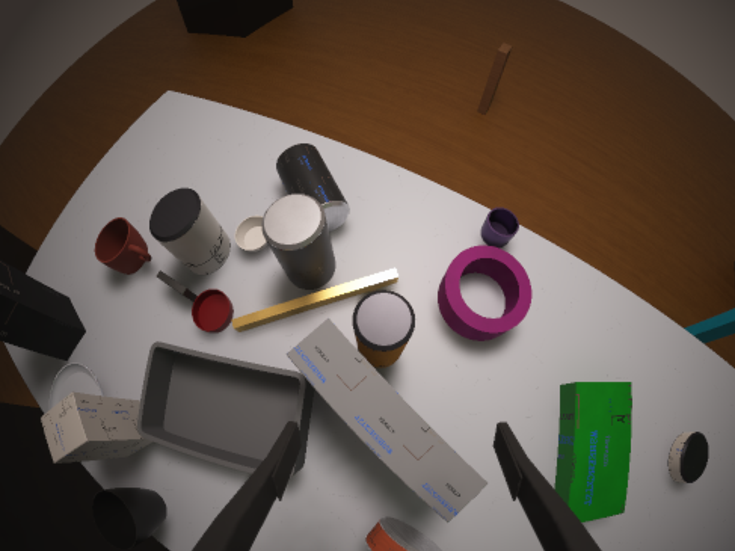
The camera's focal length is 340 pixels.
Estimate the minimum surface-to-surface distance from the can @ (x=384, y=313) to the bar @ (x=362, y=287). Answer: 4 cm
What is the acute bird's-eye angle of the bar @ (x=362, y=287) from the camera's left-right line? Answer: 18°
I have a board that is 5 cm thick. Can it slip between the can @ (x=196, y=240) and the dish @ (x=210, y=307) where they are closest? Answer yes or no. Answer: no
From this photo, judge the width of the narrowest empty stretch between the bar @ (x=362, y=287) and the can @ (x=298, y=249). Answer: 1 cm
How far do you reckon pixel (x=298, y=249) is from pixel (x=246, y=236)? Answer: 17 cm
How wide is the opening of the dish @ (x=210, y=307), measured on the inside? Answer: 5 cm
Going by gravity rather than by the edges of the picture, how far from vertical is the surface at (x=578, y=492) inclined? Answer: 89°
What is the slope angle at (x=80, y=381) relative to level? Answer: 1°
